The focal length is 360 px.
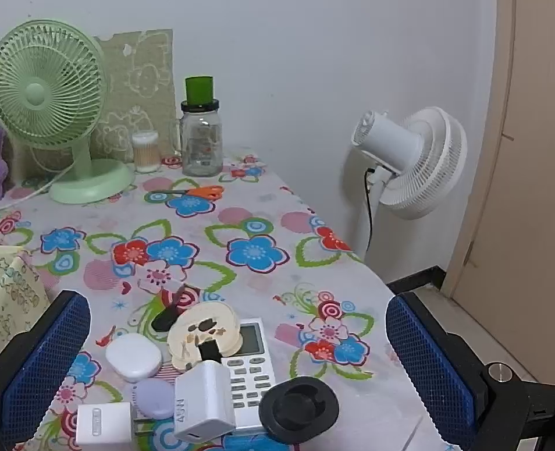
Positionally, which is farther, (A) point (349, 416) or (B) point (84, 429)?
(A) point (349, 416)

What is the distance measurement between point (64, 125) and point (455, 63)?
1.086 metres

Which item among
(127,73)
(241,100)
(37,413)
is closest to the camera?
(37,413)

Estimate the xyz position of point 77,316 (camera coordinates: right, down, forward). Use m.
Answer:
(-0.061, 0.030, 0.096)

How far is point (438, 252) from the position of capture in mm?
1393

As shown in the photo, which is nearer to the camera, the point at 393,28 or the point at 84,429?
the point at 84,429

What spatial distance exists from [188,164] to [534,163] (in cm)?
106.2

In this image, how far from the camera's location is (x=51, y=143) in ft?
1.604

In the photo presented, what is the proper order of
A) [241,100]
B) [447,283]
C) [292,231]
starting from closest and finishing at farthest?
[292,231], [241,100], [447,283]

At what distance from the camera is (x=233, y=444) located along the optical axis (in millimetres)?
245

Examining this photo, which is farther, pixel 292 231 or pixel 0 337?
pixel 292 231

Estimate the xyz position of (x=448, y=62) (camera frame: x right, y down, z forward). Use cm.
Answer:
(54.8, -48.5, 94.2)

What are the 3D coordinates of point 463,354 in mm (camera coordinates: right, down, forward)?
(48, 34, 80)

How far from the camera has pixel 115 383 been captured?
282 mm

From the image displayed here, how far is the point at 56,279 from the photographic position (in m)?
0.390

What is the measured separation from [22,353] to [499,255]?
1.405 m

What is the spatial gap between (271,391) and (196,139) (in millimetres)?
492

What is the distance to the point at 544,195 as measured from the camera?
3.067 ft

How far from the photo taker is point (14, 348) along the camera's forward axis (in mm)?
69

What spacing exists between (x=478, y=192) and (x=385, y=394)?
1.140m

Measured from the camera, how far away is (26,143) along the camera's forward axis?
47.8 centimetres

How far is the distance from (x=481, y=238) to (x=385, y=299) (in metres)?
1.048

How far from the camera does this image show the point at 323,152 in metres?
0.927
